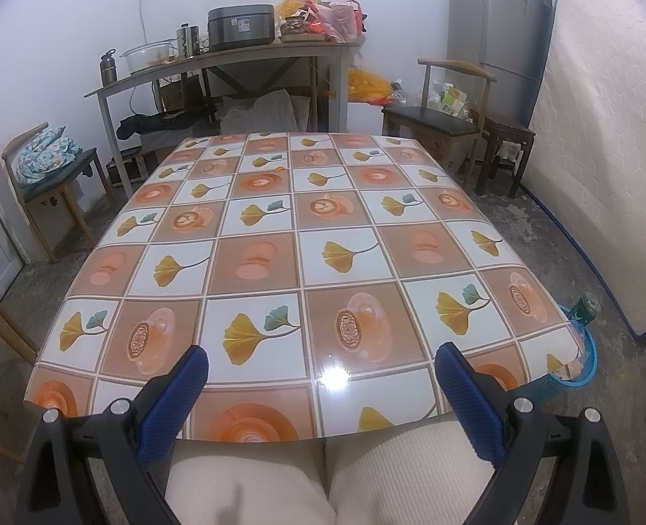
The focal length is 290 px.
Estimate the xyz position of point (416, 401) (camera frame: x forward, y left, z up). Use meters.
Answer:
(0.194, -0.073, -0.108)

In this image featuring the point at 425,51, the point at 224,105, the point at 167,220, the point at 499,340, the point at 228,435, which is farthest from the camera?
the point at 425,51

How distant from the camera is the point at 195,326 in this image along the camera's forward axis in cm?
23.9

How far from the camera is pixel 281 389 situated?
0.199 metres

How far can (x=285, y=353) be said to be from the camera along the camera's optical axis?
0.731 ft

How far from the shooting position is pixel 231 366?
21.2cm

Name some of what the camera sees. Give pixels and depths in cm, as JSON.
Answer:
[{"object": "patterned table", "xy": [303, 262], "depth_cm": 30.5}]

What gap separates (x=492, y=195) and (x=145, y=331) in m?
1.719

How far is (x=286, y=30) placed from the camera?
874 mm

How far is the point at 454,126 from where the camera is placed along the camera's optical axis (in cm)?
107.5

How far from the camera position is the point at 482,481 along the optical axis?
14.5 centimetres

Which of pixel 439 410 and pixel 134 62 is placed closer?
pixel 439 410

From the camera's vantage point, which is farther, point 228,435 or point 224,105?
point 224,105

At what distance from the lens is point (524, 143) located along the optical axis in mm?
1191

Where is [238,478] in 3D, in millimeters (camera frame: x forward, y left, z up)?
(164, 65, -164)

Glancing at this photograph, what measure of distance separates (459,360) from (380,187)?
38.0 centimetres

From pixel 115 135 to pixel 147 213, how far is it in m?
1.099

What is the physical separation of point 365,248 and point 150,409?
0.931ft
